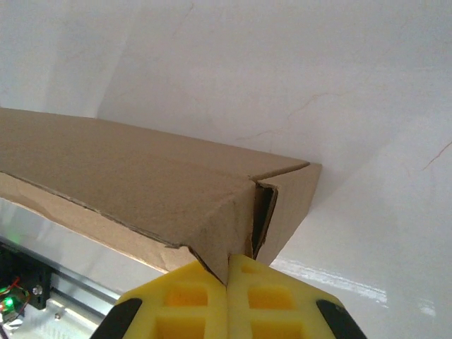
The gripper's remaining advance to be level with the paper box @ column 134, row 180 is 19 mm.
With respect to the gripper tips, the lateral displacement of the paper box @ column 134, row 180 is 34 mm left.
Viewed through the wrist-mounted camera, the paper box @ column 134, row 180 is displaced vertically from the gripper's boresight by 23 mm up.
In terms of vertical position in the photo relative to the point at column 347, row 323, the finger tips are further up.
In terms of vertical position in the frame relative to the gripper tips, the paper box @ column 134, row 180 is further up.
